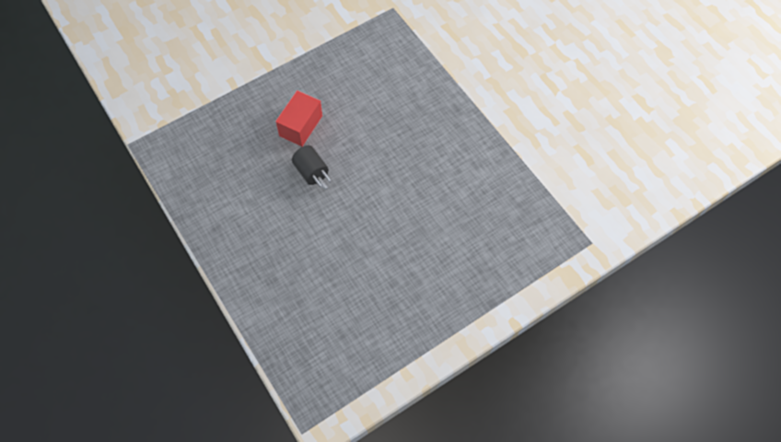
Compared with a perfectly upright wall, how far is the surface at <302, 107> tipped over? approximately 90 deg
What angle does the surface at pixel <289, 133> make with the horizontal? approximately 89 deg
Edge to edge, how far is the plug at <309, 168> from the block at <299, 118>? approximately 19 mm
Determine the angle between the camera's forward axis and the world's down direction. approximately 25 deg
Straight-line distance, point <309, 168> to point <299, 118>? approximately 73 mm
